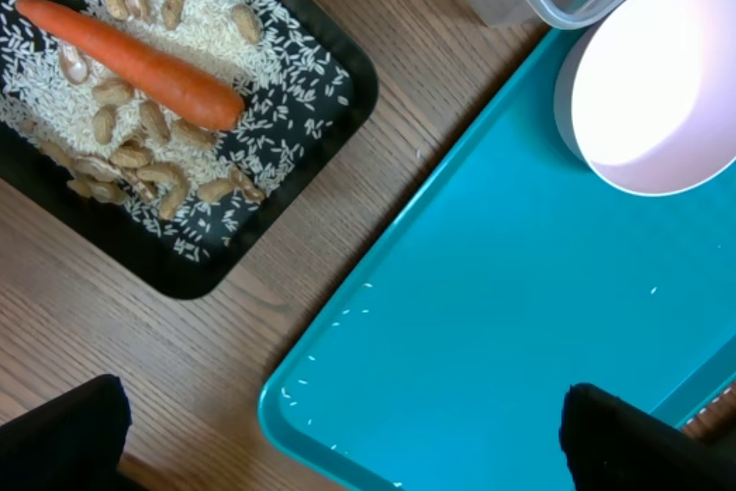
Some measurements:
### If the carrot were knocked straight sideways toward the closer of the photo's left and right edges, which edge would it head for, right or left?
Left

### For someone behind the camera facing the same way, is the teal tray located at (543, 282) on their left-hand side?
No

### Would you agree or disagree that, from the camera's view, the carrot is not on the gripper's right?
Agree

